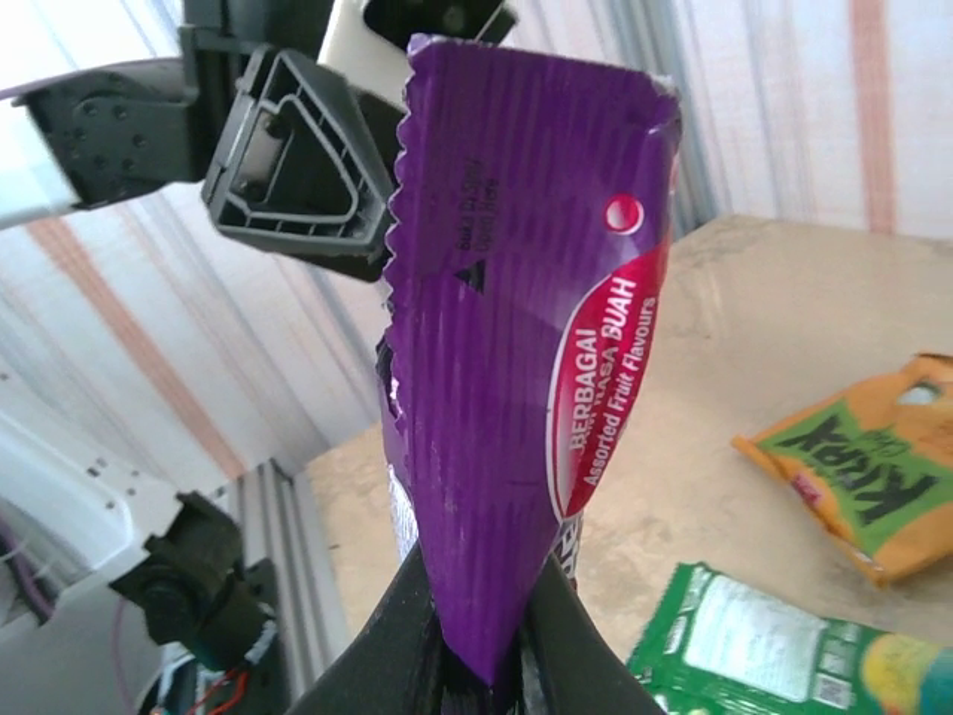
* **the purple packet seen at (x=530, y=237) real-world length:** 7.0 cm
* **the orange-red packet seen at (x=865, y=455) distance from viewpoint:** 39.1 cm
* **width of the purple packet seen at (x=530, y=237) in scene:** 3.1 cm
